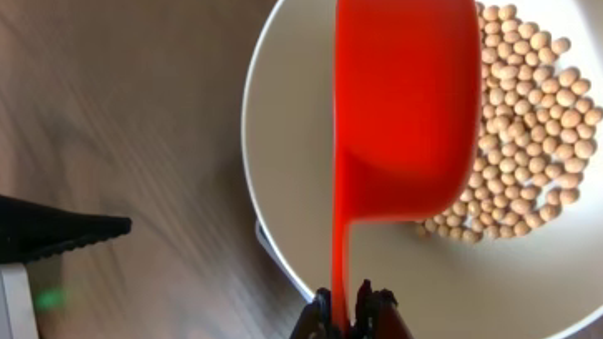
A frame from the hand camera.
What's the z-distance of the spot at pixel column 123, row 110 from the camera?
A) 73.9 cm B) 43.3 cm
B
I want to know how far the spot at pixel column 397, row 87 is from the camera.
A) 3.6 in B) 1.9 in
A
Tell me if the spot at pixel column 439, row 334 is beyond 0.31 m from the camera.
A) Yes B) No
B
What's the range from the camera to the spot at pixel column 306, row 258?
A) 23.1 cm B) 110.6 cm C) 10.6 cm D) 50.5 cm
A
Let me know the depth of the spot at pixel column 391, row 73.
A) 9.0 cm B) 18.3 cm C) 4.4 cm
A
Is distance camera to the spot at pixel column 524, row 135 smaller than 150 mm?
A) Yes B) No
B
